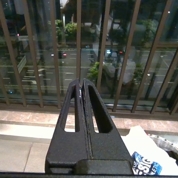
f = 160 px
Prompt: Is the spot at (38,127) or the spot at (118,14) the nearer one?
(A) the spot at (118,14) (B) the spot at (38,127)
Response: A

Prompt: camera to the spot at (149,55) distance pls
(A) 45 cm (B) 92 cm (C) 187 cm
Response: B

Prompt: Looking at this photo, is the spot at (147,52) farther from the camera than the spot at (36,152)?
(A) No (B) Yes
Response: A

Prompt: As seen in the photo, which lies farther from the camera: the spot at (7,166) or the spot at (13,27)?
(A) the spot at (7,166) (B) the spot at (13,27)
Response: A

